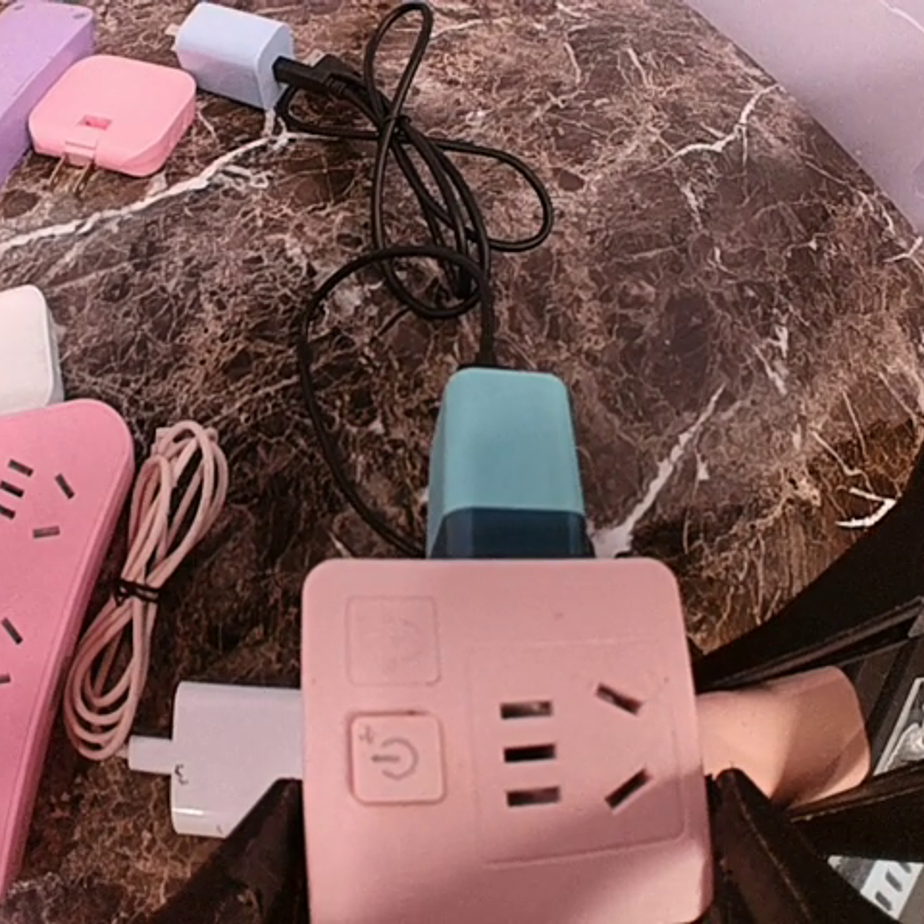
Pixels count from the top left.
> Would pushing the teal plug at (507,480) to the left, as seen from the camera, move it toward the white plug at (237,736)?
yes
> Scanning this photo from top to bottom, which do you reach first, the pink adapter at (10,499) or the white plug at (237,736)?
the pink adapter
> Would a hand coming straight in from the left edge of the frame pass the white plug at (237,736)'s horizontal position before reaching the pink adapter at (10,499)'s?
no
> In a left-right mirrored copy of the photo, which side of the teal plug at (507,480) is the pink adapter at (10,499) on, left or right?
right
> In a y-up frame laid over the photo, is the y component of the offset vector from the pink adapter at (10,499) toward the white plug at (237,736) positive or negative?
negative
